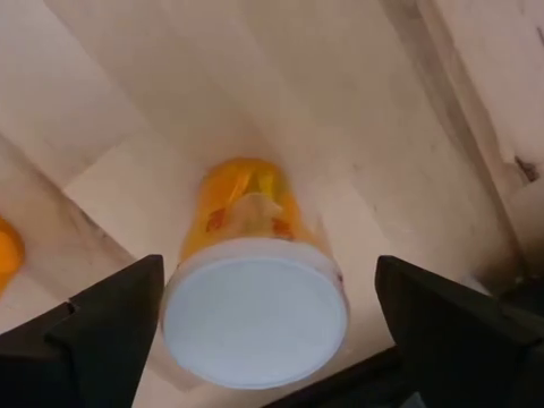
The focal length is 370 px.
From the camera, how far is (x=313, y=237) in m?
0.163

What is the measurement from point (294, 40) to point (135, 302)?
9.7cm

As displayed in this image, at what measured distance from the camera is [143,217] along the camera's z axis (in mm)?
151

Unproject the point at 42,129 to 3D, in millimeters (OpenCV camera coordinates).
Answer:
(-86, -28, 131)

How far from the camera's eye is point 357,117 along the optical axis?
13.9cm

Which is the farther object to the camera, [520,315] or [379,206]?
[379,206]

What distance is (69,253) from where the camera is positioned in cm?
15.6

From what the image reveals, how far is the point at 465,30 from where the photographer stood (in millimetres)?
128

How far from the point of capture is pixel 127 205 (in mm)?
148

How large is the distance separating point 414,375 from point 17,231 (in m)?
0.157

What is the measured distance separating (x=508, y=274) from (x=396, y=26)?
0.126 metres

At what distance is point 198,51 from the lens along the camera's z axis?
0.124 m

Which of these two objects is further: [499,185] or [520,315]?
[499,185]

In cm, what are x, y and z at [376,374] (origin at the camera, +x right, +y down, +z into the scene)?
(5.2, 8.6, 19.1)

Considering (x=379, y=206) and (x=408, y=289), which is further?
(x=379, y=206)

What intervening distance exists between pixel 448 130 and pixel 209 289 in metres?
0.111

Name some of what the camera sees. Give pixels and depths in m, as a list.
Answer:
- white cap (254,300): 0.087 m

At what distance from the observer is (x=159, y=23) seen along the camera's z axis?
11.9cm
